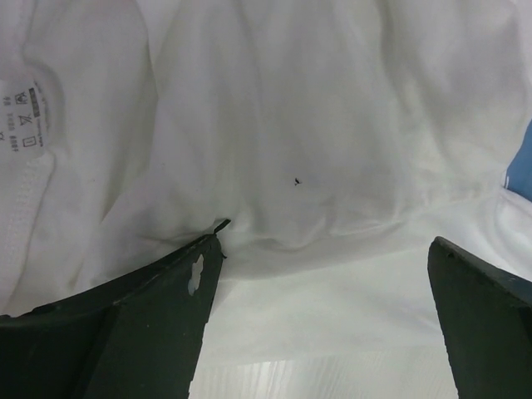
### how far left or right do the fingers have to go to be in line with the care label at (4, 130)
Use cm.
left by 9.6 cm

